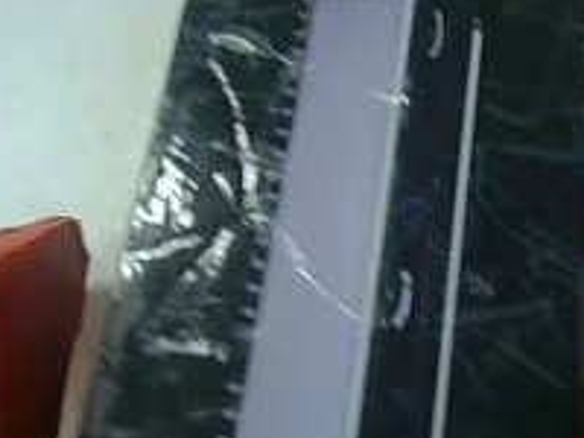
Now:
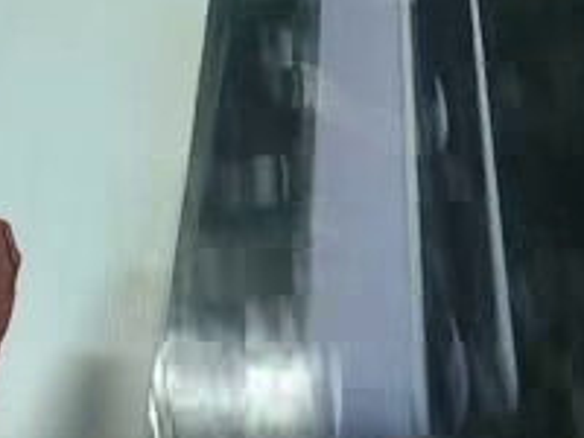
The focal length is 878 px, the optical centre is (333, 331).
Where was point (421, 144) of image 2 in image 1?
moved
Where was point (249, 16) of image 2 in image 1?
moved
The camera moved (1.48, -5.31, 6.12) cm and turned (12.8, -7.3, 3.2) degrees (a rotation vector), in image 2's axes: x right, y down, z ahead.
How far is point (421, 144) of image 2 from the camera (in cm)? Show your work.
Same point in image 1: it moved, so can't triangulate
Estimated depth ≈ 11.4 cm
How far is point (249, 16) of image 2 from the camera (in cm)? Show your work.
Same point in image 1: it moved, so can't triangulate
Estimated depth ≈ 13.2 cm
